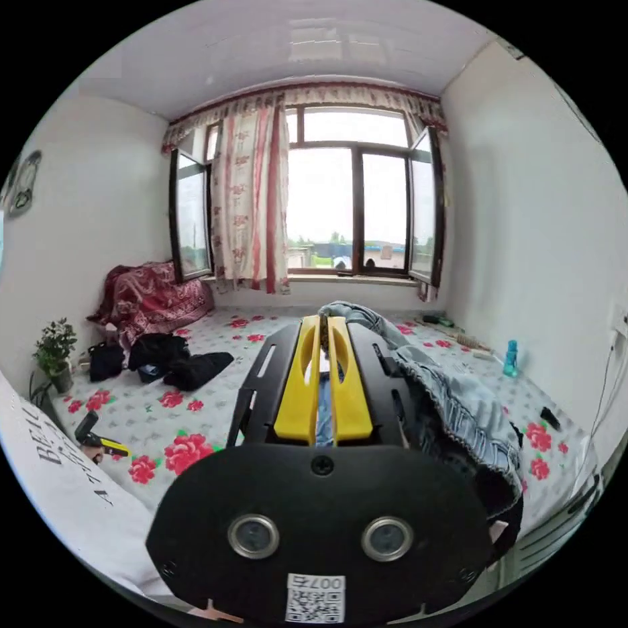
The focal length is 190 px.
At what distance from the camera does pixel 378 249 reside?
2408 millimetres

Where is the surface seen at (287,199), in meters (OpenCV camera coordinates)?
(-0.317, -1.363, 2.033)

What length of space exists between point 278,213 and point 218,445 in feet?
7.23

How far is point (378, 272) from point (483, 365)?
174.4cm

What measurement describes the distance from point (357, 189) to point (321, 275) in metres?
1.21

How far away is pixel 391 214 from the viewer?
2.21 meters

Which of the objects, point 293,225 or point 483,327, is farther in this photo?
point 293,225

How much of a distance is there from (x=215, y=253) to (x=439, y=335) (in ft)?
9.11

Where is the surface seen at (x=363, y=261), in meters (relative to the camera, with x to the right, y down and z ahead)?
(0.659, -0.710, 2.452)

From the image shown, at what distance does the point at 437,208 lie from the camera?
4.972 ft

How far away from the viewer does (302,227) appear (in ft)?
7.56

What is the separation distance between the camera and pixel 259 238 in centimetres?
211.6

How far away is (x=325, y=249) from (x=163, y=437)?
2463mm

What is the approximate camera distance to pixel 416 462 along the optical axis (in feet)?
0.14

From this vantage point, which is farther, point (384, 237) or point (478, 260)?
point (384, 237)

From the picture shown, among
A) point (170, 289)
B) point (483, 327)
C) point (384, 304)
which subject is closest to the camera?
point (483, 327)

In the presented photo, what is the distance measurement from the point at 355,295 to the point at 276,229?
49.66 inches

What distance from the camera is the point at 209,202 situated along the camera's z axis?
2123 millimetres

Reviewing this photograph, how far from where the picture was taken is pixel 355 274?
2456 millimetres

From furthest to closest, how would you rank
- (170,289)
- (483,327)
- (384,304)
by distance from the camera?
1. (384,304)
2. (170,289)
3. (483,327)

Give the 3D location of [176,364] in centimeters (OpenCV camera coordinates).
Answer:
(-94.1, 33.6, 107.5)

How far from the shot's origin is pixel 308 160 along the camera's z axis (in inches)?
78.25

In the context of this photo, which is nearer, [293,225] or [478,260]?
[478,260]
